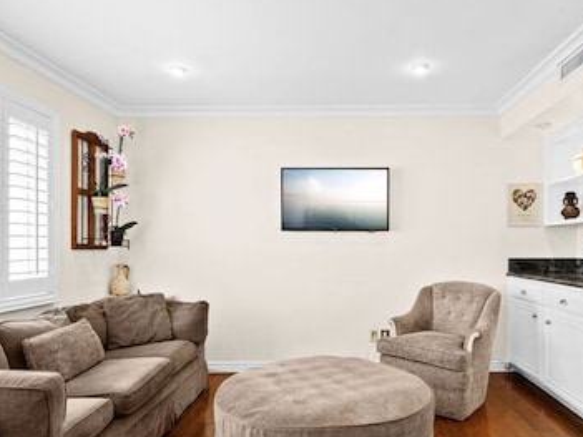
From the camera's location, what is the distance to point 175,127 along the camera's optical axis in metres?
4.71

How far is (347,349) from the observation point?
4361mm

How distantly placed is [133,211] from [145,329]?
1415 mm

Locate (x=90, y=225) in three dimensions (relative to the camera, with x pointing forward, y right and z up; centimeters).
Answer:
(424, -170, -7)

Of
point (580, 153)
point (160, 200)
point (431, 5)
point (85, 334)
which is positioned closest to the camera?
point (431, 5)

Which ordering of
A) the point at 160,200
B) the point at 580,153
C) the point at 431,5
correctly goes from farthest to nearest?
the point at 160,200
the point at 580,153
the point at 431,5

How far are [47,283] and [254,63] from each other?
2.24 metres

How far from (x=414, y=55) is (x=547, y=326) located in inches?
89.9

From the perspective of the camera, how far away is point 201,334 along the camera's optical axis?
152 inches

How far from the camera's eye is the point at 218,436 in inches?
83.1

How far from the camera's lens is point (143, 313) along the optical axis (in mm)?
3747

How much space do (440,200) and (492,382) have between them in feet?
5.71

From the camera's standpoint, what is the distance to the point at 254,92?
13.6 ft

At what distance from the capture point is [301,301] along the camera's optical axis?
4457 millimetres

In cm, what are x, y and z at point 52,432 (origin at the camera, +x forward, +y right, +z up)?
(184, -90, -82)

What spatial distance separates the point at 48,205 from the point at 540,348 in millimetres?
3974

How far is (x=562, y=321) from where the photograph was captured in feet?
10.4

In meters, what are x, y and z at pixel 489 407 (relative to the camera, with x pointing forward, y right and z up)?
(3.31, 1.51, -1.44)

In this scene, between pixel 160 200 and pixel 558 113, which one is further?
pixel 160 200

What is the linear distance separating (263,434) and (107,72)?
311cm

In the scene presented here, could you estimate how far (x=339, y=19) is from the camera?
9.27 ft

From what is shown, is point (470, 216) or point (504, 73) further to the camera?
point (470, 216)

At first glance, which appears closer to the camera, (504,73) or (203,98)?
(504,73)
